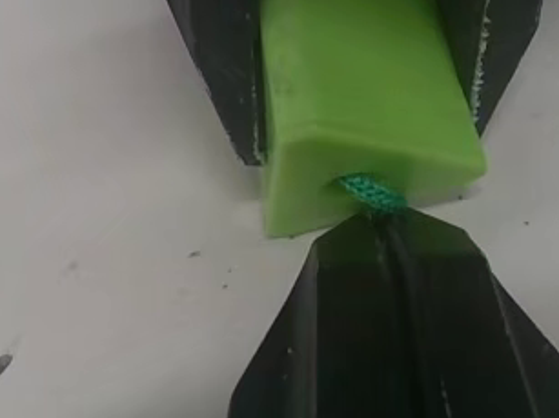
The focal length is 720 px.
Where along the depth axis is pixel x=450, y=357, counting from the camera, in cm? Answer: approx. 6.3 centimeters
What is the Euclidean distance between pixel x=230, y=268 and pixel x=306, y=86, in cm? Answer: approx. 3.0 centimeters
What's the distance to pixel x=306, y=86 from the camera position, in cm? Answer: approx. 8.1 centimeters
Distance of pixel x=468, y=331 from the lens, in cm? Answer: approx. 6.5 centimeters
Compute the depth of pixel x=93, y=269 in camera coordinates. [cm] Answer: approx. 10.3 centimeters
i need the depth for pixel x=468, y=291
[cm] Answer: approx. 6.9 centimeters
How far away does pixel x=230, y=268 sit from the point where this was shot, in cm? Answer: approx. 9.9 centimeters
